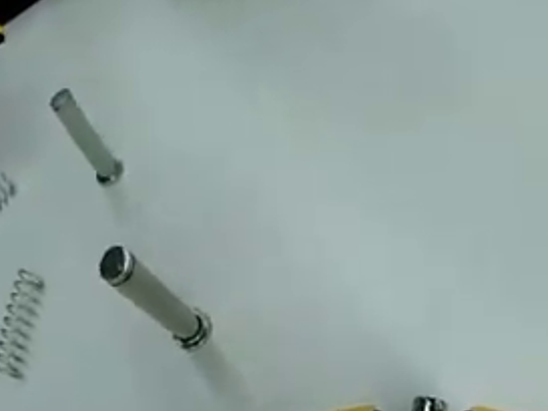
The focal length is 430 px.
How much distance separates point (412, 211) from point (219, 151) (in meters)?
0.103

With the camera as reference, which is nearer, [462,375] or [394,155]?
[462,375]

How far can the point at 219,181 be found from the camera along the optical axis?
20.6cm

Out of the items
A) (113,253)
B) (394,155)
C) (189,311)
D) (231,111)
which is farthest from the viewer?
(231,111)

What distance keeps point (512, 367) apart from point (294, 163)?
0.432 feet

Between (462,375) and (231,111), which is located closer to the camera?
(462,375)

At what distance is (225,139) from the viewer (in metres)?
0.222

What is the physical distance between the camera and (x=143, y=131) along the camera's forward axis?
0.798 ft

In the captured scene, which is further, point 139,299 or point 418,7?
point 418,7

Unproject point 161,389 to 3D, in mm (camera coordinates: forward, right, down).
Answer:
(153, -48, 70)

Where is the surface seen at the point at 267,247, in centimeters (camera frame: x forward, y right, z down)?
(17.8, -0.3, 1.7)

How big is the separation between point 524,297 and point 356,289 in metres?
0.066

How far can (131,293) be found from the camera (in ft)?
0.382

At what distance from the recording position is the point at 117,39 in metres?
0.331

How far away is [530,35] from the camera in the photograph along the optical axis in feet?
0.765

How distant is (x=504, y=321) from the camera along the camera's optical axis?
135 mm

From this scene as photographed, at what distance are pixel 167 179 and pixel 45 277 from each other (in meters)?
0.085

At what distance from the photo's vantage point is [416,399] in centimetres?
12.1

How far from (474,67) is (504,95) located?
0.029 meters

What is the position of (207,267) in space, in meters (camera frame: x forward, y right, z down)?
(0.179, -0.029, 0.026)

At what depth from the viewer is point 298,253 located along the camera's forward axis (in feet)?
0.567

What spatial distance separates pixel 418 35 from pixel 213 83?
0.133 meters

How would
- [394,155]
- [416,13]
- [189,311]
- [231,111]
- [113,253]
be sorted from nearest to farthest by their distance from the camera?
[113,253] → [189,311] → [394,155] → [231,111] → [416,13]
